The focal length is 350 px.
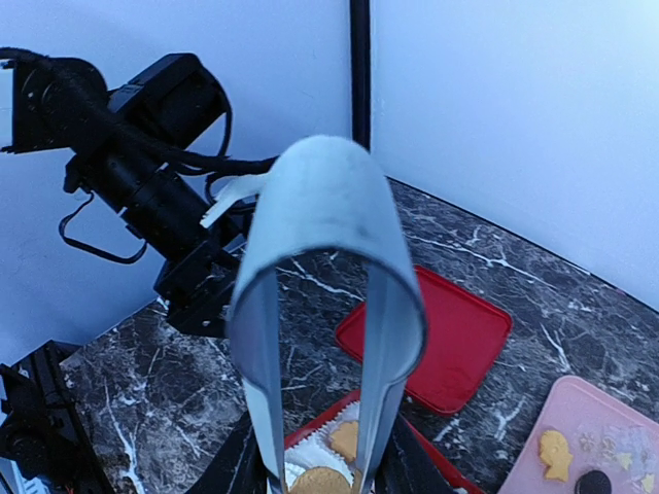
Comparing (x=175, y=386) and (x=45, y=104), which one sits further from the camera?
(x=175, y=386)

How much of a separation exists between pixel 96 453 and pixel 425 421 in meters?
0.38

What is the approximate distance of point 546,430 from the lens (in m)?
0.30

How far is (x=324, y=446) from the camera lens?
1.031ft

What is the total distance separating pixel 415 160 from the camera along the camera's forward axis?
699 millimetres

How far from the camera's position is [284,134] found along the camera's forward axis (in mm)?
619

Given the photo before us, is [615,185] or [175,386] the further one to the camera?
[615,185]

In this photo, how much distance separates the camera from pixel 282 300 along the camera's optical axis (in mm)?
491

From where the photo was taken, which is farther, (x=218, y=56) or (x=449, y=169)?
(x=449, y=169)

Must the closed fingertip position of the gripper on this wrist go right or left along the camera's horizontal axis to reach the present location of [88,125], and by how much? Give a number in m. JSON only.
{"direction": "left", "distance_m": 0.144}

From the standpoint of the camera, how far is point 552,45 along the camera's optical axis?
0.39 m

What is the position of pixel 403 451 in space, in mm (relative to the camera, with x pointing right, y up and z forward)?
(17, -42, 64)

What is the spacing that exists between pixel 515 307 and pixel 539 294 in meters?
0.06

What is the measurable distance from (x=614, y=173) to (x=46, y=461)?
81.5 cm

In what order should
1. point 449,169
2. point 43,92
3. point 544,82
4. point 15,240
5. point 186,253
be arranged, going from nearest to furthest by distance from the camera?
point 43,92, point 186,253, point 15,240, point 544,82, point 449,169

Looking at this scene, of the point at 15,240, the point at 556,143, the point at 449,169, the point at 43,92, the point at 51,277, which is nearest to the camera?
the point at 43,92

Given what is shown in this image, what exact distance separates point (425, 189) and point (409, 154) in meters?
0.08

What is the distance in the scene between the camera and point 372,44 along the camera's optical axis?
62.6 centimetres

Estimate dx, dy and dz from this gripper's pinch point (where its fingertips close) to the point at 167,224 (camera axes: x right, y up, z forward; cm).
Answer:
(-11.2, 6.9, 14.8)

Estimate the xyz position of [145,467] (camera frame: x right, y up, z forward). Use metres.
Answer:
(-0.191, -0.241, 0.303)

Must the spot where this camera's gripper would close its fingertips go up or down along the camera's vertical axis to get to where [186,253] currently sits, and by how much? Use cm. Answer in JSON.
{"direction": "up", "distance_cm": 4.8}

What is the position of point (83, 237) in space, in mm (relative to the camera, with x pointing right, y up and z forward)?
(-333, 15, 422)

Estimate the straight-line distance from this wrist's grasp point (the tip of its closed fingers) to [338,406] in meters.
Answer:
0.26

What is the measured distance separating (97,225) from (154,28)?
285 millimetres

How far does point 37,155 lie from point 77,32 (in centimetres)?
16.0

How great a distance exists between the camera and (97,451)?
1.020ft

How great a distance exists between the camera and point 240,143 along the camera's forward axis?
561mm
